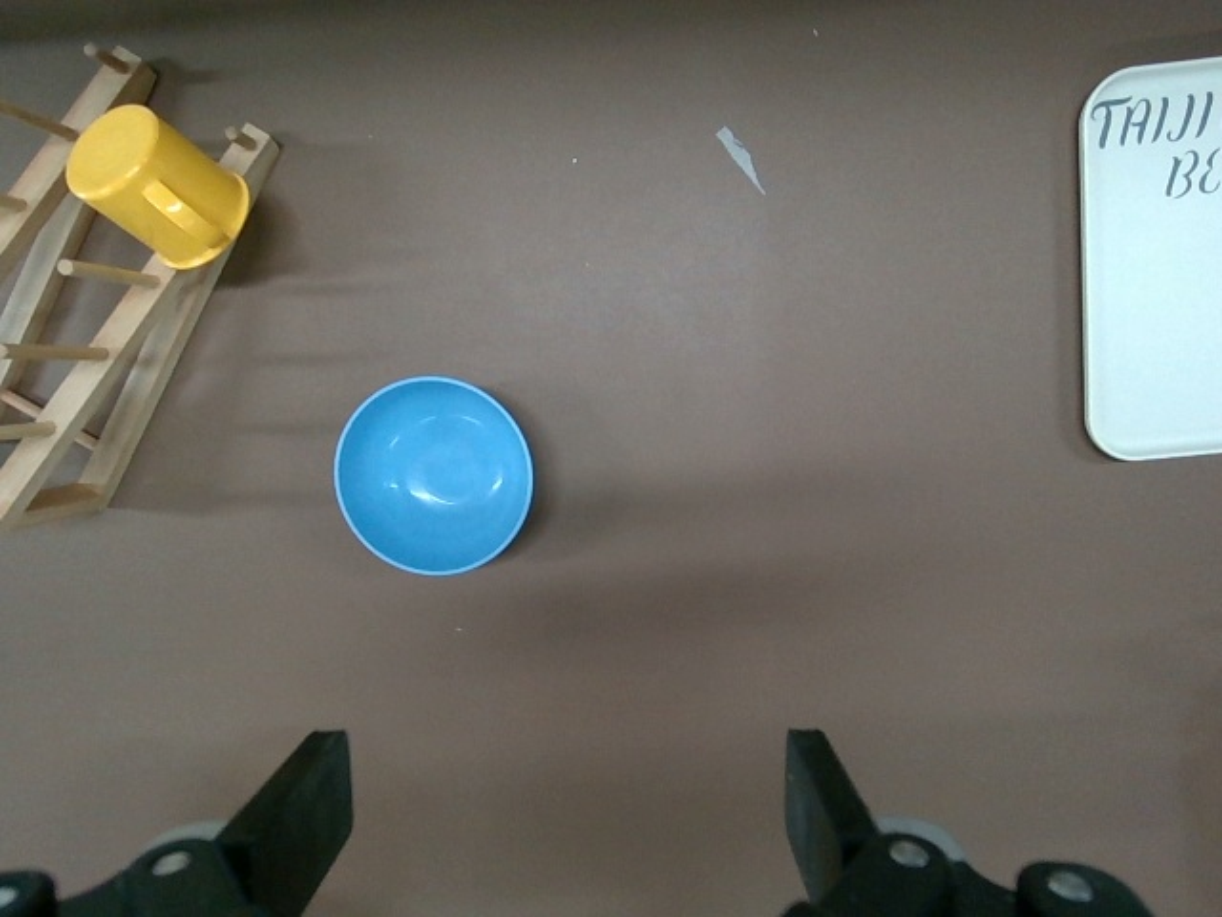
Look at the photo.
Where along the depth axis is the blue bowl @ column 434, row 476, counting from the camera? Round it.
Looks like 0.53 m.
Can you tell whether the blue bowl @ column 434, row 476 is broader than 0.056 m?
Yes.
